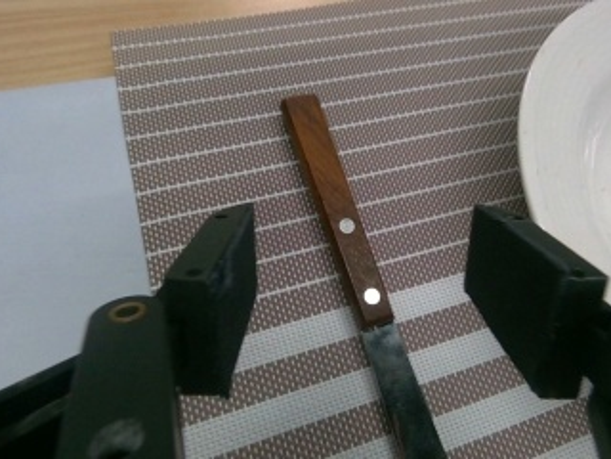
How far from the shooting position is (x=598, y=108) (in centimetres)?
17.1

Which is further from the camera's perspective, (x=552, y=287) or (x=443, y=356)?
(x=443, y=356)

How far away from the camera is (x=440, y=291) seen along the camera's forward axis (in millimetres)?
159

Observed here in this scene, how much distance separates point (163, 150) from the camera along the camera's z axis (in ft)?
0.562

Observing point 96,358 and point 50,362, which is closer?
point 96,358

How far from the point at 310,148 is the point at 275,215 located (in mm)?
30

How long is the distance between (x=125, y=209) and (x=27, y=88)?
2.82 inches

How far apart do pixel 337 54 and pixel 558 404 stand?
0.174m

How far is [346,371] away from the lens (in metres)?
0.145

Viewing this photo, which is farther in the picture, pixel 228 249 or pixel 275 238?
pixel 275 238

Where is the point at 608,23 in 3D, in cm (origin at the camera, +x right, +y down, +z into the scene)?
(13.1, -8.9, 17.3)

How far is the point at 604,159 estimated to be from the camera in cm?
17.6

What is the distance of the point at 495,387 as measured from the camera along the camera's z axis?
5.80 inches

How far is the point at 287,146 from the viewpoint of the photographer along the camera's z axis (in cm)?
17.7

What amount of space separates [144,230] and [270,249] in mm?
48

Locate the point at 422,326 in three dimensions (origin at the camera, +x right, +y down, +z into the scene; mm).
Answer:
(44, 36, 153)

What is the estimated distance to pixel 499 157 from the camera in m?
0.184

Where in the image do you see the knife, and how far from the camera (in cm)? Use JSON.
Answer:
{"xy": [346, 251], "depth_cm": 15.2}

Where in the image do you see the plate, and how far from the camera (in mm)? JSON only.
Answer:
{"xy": [587, 173], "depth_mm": 166}
